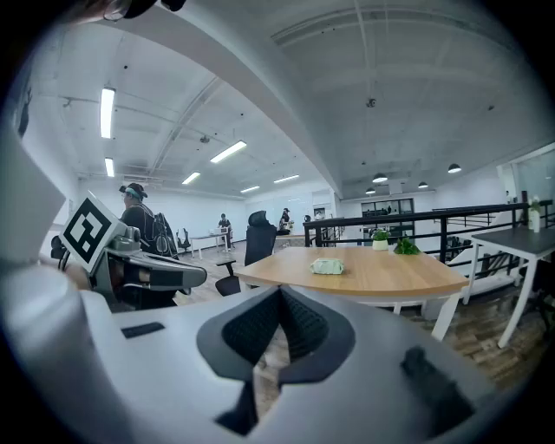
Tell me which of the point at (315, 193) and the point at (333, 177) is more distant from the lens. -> point at (315, 193)
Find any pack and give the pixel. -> (328, 267)
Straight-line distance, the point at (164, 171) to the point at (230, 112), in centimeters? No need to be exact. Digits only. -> 402
